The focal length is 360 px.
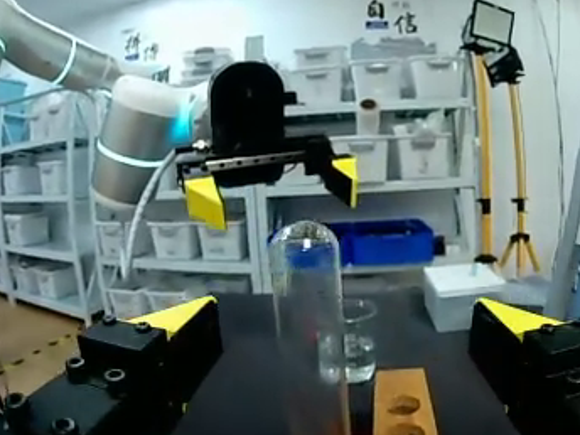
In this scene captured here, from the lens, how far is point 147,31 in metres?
2.53

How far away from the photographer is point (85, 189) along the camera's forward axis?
2.40 m

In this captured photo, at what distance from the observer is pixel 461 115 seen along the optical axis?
1894 millimetres

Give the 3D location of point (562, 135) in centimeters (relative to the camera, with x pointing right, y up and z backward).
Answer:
(189.9, 54.1, -191.8)

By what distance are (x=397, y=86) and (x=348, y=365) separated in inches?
65.68

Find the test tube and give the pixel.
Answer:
[314,393]

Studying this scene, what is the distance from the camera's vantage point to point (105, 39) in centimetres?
263.8

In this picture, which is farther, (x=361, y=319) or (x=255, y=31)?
(x=255, y=31)

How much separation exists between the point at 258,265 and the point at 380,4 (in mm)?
1926

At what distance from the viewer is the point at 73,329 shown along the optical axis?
2.18m

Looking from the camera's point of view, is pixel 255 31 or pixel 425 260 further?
pixel 255 31

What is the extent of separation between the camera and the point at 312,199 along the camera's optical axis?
2381 millimetres

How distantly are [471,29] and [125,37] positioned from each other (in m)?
2.71

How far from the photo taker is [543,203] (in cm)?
198.8

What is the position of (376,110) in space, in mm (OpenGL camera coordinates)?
(393, 491, -1548)

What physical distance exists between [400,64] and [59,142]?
242.0 cm

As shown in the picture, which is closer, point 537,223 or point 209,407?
point 209,407

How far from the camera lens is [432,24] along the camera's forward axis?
2056 millimetres
